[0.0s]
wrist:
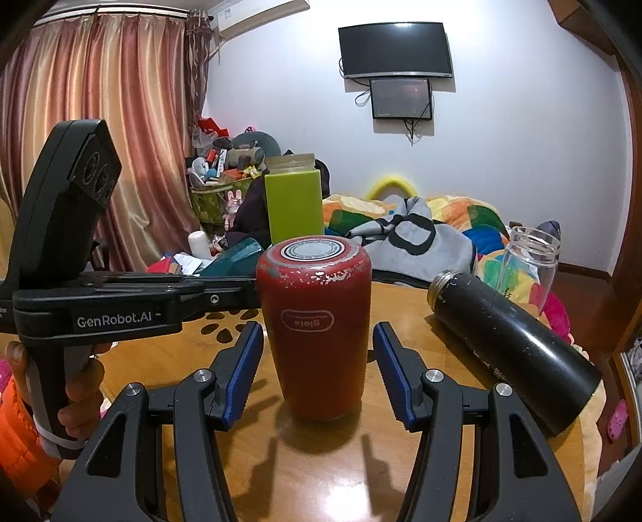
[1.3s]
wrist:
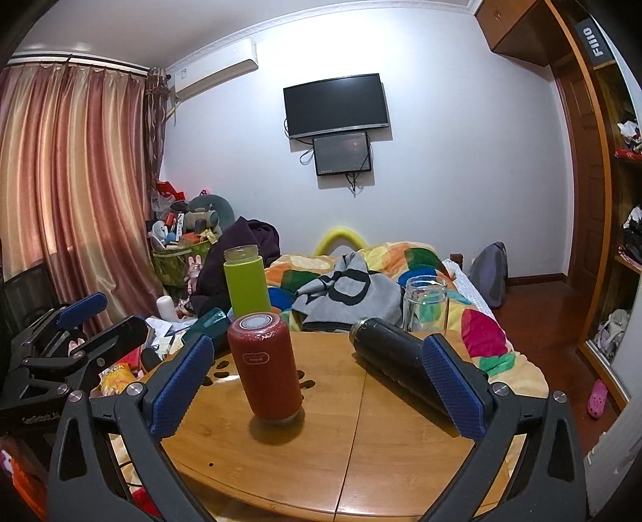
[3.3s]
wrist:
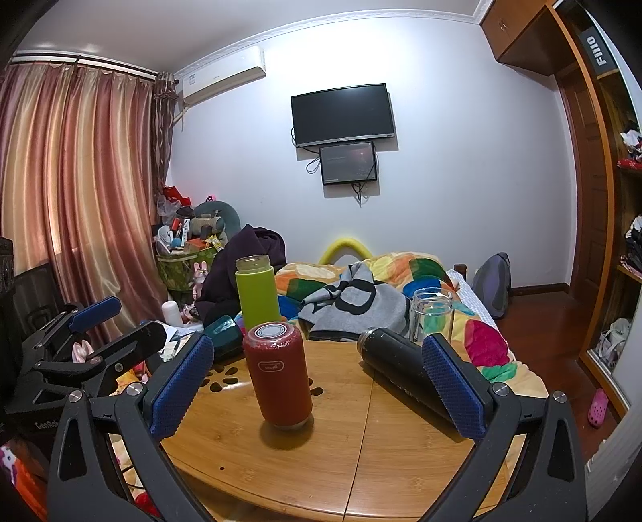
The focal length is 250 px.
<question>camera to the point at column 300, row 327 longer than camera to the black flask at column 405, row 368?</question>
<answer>Yes.</answer>
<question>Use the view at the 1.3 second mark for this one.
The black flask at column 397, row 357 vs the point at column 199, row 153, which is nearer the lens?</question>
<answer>The black flask at column 397, row 357.</answer>
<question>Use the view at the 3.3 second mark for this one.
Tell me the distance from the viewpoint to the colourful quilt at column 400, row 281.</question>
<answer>37.2 in.</answer>
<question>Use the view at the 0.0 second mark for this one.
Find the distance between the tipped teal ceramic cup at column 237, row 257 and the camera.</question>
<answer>12.3 in.</answer>
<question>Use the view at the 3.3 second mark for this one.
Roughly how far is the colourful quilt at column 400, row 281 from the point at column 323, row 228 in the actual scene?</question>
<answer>41.7 in.</answer>
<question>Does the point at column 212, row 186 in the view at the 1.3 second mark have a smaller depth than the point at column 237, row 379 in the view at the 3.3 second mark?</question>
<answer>No.</answer>
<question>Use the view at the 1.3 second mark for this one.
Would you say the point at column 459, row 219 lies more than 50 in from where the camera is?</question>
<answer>Yes.</answer>
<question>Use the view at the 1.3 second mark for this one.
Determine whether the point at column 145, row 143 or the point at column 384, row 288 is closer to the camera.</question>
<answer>The point at column 384, row 288.</answer>
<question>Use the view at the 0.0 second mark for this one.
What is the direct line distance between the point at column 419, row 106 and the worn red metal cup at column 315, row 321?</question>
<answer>65.6 in.</answer>
